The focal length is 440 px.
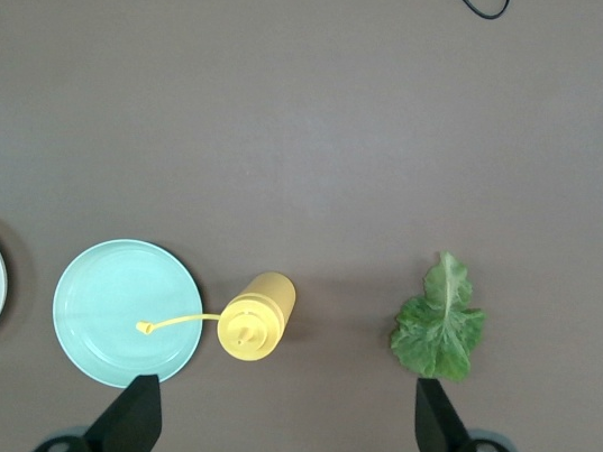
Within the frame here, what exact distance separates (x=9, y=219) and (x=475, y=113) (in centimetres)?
64.0

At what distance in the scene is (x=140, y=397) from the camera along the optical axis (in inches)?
5.30

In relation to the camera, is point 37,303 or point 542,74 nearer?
point 542,74

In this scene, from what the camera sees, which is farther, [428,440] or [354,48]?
[354,48]

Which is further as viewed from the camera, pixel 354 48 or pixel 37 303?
pixel 37 303

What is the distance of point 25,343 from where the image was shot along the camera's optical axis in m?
0.612

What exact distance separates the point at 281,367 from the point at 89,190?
1.156 feet

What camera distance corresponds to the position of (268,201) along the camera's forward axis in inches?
22.82

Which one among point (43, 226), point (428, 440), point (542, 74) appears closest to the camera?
point (428, 440)

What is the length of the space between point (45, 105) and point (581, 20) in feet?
2.331

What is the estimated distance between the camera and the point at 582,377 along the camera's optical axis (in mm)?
564

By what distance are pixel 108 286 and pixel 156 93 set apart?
0.870 ft

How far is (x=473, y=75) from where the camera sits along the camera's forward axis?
554 millimetres

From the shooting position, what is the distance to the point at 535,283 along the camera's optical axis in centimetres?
56.2

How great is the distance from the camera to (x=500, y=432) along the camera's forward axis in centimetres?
57.5

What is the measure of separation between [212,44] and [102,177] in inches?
9.05

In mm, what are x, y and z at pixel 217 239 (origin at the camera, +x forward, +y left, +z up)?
(587, 112, -18)

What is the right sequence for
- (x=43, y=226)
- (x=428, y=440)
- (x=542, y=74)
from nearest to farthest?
1. (x=428, y=440)
2. (x=542, y=74)
3. (x=43, y=226)

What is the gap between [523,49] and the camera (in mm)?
548

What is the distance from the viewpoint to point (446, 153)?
0.561m

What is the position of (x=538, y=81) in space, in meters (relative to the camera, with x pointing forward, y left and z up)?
(0.548, -0.308, 0.188)

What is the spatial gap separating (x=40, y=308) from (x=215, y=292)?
0.243 meters

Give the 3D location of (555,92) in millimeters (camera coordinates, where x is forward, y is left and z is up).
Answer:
(548, -330, 174)
